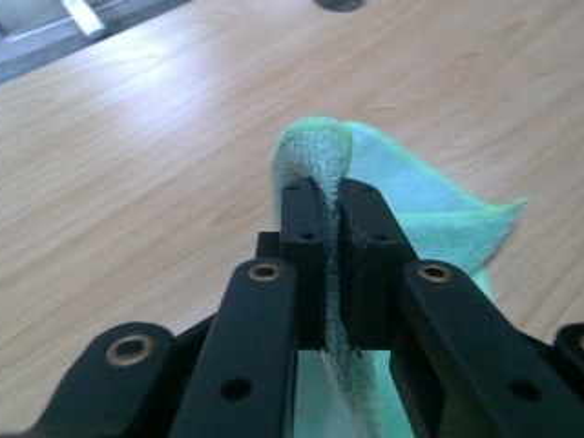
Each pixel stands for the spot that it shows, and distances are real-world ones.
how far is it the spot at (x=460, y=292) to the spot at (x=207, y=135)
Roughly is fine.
It comes to 237 mm.
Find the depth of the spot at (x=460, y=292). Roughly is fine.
It's roughly 71 mm from the lens.
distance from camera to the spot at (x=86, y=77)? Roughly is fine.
Roughly 313 mm from the viewpoint.
